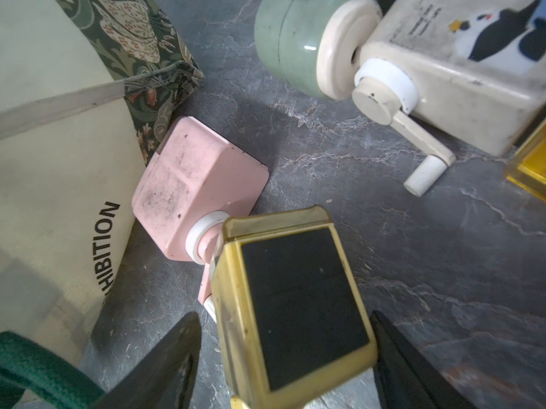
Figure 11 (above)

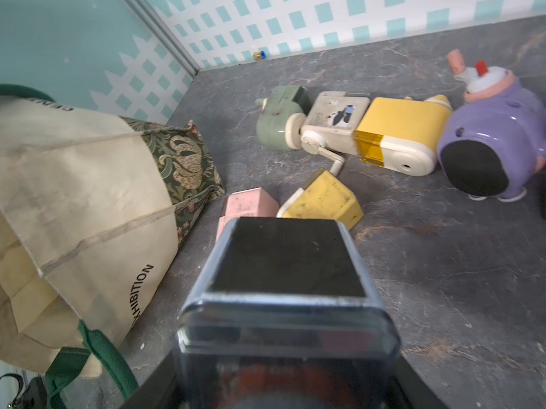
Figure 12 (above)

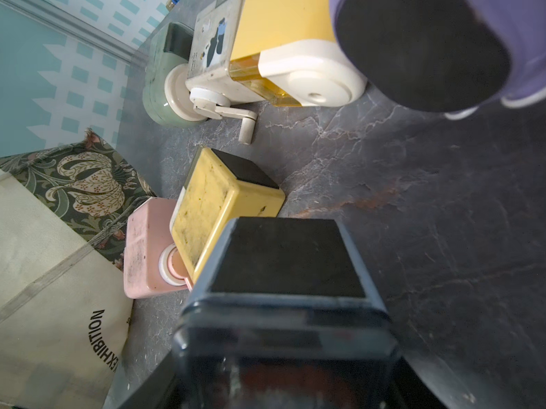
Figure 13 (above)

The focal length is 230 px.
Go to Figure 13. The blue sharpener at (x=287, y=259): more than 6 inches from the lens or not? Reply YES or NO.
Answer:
NO
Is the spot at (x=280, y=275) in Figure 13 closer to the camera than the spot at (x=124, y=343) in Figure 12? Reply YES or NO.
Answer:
YES
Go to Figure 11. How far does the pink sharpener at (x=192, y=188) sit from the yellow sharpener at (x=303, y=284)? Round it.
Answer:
roughly 4 inches
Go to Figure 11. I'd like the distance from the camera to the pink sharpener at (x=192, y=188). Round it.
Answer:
roughly 6 inches
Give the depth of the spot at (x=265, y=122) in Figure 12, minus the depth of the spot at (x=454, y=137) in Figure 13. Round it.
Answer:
10 inches
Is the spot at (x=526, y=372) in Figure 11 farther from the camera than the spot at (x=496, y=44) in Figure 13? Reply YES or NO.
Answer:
YES
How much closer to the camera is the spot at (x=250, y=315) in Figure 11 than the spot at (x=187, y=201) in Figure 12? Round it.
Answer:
11 inches
